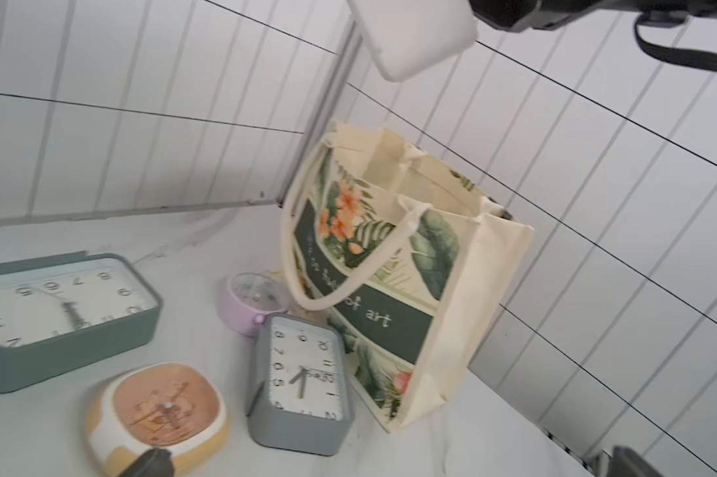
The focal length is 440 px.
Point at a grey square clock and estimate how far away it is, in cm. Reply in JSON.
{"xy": [297, 394], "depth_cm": 43.8}
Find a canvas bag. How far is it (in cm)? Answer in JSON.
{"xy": [402, 247], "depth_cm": 48.2}
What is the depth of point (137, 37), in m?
0.548
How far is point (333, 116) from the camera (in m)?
0.895
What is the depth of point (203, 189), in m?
0.764
